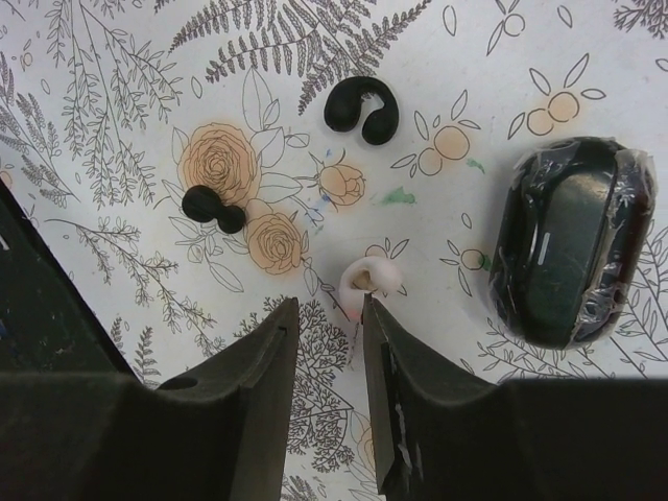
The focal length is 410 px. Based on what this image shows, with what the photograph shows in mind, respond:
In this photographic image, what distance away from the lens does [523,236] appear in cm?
12.5

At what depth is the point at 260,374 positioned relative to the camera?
81mm

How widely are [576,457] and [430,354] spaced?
0.207 ft

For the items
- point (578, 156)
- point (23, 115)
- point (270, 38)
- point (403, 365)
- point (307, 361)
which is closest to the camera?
point (403, 365)

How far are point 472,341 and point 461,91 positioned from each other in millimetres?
92

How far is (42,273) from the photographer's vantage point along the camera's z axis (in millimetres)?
234

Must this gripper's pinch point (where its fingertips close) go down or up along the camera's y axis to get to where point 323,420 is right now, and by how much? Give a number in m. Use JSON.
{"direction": "down", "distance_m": 0.056}

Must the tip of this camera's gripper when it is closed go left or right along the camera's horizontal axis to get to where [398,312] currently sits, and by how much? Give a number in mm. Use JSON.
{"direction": "right", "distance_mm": 27}

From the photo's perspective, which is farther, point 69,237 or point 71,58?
point 69,237

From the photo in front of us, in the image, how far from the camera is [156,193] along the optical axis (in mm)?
193

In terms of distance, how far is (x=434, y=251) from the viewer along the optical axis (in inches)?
6.14

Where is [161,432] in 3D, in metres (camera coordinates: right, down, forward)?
(-0.018, 0.018, 0.042)

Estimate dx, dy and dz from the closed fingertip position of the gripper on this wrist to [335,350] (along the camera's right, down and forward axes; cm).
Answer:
(0.2, 2.2, 2.8)

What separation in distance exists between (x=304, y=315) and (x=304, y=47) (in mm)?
109

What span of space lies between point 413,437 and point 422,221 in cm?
10.7

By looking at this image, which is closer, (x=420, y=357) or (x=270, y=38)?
(x=420, y=357)

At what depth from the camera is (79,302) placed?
0.750 ft

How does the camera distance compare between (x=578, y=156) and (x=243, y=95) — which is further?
(x=243, y=95)

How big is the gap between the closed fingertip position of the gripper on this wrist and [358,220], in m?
0.037

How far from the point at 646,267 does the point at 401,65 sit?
10.9cm

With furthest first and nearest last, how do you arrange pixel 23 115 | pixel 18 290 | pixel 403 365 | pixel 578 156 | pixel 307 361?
1. pixel 18 290
2. pixel 23 115
3. pixel 307 361
4. pixel 578 156
5. pixel 403 365

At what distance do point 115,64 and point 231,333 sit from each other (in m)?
0.136

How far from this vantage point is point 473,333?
15.7 centimetres

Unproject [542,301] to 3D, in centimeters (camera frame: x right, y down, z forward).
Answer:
(6.3, 1.4, 12.4)

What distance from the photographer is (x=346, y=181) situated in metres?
0.162

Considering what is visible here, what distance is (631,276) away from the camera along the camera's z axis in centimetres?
12.0

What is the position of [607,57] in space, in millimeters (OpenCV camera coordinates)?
(86, -62, 127)
